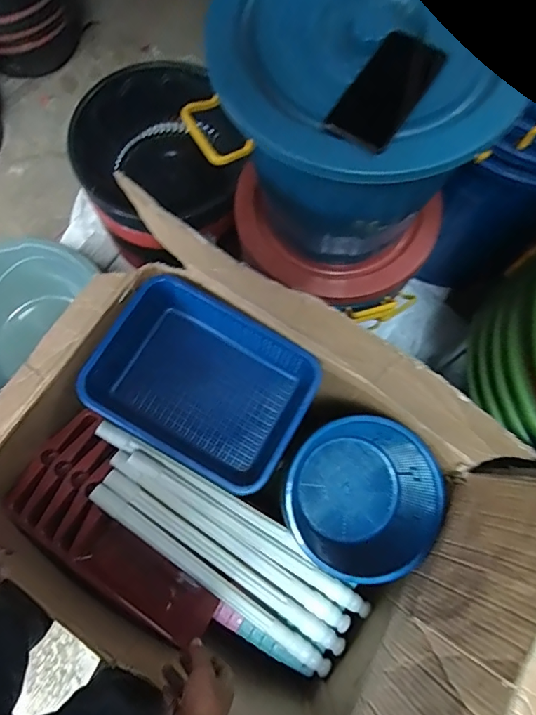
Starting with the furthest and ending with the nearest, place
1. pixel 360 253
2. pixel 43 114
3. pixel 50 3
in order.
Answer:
1. pixel 43 114
2. pixel 50 3
3. pixel 360 253

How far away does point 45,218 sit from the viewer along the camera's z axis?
139.2 centimetres

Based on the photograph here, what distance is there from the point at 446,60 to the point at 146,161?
0.808 m

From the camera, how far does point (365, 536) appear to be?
2.832ft

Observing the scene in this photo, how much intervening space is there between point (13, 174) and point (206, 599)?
50.69 inches

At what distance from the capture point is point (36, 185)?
4.582ft

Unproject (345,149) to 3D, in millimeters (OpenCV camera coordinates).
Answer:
(85, -228, 517)

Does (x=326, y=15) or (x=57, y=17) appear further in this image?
(x=57, y=17)

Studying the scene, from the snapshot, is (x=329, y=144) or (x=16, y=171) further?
(x=16, y=171)

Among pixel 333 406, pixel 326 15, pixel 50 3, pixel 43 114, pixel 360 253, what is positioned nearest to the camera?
pixel 326 15

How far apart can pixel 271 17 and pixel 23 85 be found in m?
1.260

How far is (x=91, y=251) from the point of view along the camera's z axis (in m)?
1.242

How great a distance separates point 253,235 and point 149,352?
0.305m

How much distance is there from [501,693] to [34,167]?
1600 millimetres

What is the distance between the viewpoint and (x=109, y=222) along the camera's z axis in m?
1.010

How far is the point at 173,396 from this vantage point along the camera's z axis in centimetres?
85.5

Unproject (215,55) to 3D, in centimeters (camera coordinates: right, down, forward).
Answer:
(-6.1, -35.0, 54.6)

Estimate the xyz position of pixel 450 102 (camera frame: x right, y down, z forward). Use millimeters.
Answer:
(200, -280, 518)

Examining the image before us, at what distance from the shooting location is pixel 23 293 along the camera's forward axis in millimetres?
1067

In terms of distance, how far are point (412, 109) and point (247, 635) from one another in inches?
33.99

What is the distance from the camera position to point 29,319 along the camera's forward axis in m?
1.100

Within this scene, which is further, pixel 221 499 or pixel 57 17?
pixel 57 17

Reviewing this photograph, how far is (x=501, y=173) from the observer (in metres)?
0.816
